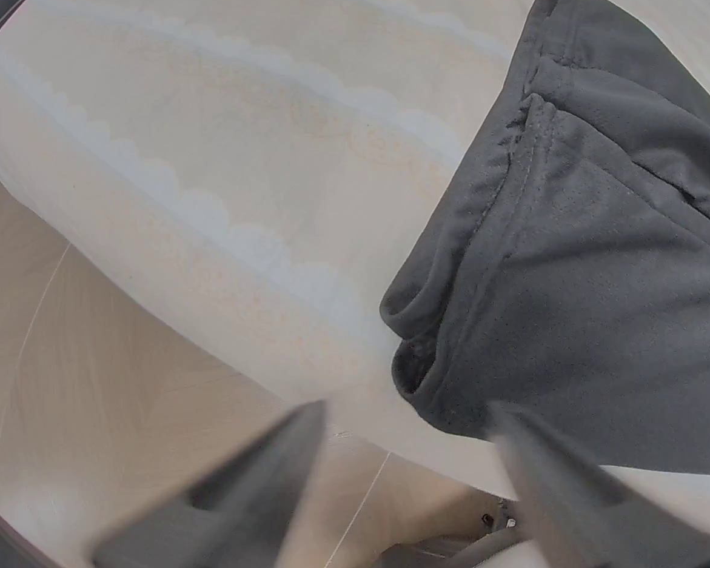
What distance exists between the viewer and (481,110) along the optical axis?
0.12 meters

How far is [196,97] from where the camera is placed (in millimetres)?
126

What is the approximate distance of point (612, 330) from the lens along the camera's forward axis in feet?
0.36

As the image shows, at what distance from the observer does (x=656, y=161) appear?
106mm

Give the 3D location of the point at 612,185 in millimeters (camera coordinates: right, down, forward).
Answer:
(114, -42, 107)

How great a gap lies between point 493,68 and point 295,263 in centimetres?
13.5

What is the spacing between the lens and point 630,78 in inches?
4.36

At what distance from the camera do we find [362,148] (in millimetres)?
118

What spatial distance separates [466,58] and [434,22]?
3.3 cm

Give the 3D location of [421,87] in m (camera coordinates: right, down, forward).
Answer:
(0.028, -0.089, 0.124)

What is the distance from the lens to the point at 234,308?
4.32 inches

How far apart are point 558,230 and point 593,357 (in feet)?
0.19

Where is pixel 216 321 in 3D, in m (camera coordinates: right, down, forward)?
(-0.050, 0.014, 0.111)

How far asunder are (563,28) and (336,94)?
0.456ft

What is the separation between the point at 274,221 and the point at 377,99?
7.0 cm

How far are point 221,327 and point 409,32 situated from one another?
0.543 ft

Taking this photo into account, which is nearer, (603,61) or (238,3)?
(603,61)

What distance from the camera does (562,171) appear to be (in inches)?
4.32

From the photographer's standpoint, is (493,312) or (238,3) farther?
(238,3)

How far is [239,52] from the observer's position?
132 mm

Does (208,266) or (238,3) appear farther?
(238,3)
